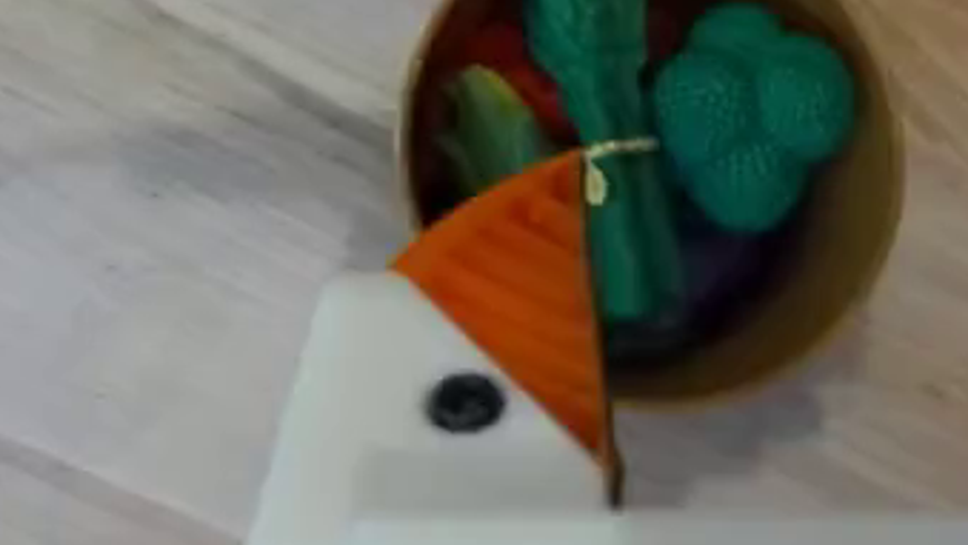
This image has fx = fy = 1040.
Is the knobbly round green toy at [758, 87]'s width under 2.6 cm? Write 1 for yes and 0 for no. 0
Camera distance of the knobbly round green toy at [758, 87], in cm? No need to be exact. Estimated at 28 cm.
